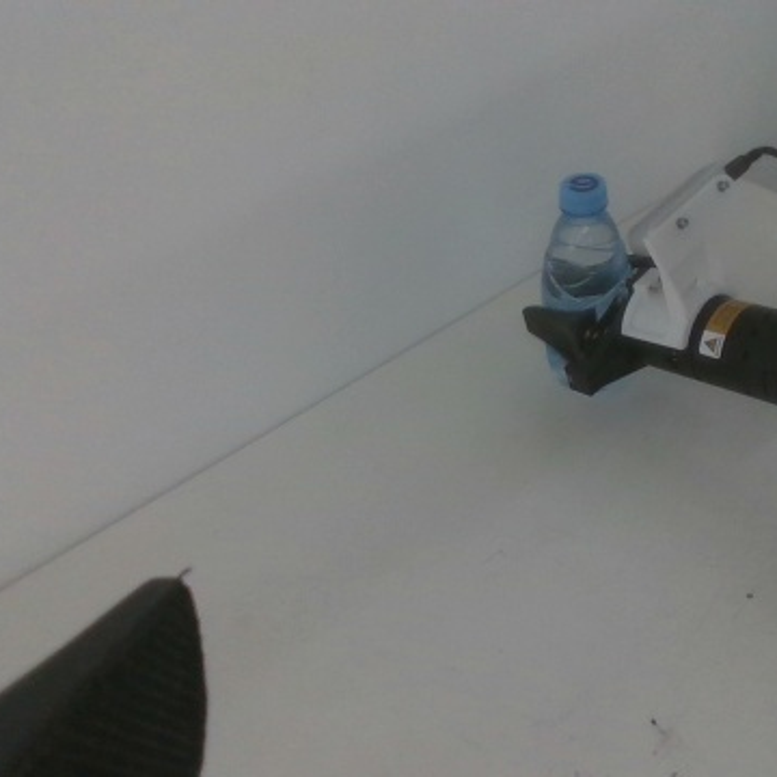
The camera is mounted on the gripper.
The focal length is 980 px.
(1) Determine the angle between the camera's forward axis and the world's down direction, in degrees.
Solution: 49
